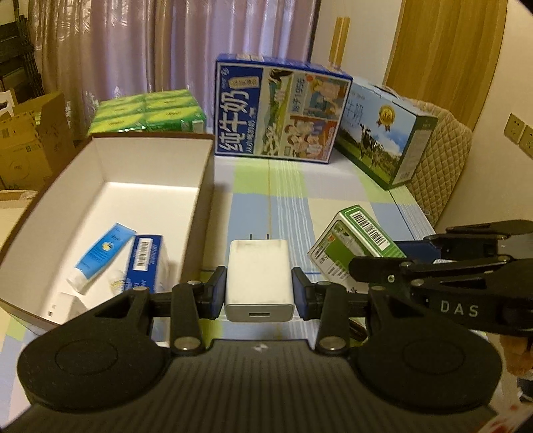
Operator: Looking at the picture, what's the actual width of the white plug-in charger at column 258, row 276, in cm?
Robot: The real-world width of the white plug-in charger at column 258, row 276 is close to 3.7 cm.
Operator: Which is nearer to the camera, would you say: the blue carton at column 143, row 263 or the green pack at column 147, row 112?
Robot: Of the green pack at column 147, row 112 and the blue carton at column 143, row 263, the one nearer the lens is the blue carton.
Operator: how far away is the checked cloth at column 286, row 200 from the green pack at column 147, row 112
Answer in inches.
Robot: As the crow flies, the green pack at column 147, row 112 to the checked cloth at column 286, row 200 is 13.8 in.
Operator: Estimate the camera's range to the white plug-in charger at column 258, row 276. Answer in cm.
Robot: The range from the camera to the white plug-in charger at column 258, row 276 is 13.9 cm.
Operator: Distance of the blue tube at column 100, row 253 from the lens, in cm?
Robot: The blue tube at column 100, row 253 has a depth from the camera of 29.9 cm.
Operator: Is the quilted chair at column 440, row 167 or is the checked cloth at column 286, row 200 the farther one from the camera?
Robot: Between the quilted chair at column 440, row 167 and the checked cloth at column 286, row 200, the object deeper in the scene is the quilted chair.
